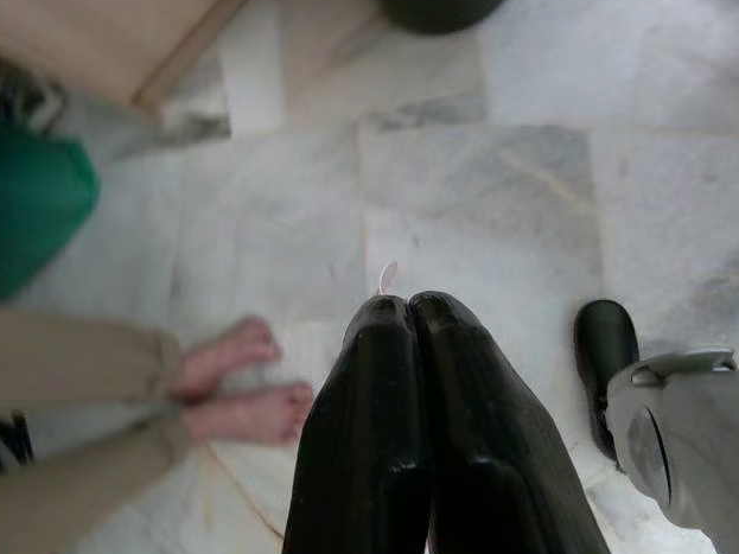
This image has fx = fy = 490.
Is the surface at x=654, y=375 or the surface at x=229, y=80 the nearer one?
The surface at x=654, y=375
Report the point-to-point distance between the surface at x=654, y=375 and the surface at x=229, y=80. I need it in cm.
78.3 cm
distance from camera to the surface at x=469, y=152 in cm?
67.7 cm
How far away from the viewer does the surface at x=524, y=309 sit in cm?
63.8 cm
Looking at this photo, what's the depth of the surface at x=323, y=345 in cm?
74.1 cm
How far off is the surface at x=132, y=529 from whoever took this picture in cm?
84.9 cm
